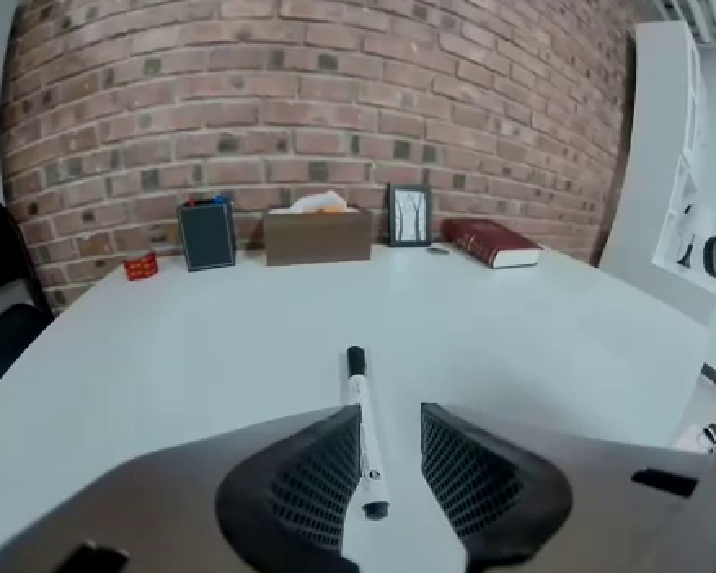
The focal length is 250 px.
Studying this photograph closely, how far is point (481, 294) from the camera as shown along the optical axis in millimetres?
369

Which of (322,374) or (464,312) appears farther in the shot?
(464,312)

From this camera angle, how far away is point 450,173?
58.5cm

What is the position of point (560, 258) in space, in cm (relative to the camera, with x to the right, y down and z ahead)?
(58.6, -8.1, 57.5)

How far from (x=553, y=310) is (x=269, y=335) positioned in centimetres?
41.1

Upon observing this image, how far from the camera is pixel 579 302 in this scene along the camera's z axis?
0.341m

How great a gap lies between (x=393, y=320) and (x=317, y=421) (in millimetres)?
219

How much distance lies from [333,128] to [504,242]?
451mm

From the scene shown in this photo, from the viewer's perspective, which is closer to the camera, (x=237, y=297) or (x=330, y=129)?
(x=237, y=297)

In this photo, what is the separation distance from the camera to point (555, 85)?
512 millimetres

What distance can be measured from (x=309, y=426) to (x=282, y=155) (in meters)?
0.526

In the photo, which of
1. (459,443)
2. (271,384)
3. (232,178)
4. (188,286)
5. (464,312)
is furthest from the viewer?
(232,178)

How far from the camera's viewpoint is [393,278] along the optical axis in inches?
16.51

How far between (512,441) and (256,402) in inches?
7.67

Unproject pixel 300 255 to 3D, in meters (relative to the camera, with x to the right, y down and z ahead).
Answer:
(-0.106, -0.057, 0.455)

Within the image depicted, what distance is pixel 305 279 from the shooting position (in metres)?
0.404

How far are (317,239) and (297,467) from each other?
414 mm

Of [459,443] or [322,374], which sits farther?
[322,374]

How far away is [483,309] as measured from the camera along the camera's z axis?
32.7 centimetres

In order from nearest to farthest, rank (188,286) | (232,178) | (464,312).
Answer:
(464,312)
(188,286)
(232,178)

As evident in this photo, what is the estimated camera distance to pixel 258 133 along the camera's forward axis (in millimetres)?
444

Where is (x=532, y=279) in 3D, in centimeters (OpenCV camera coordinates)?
(35.3, -1.2, 42.7)

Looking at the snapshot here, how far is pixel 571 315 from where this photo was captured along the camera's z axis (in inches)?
11.96
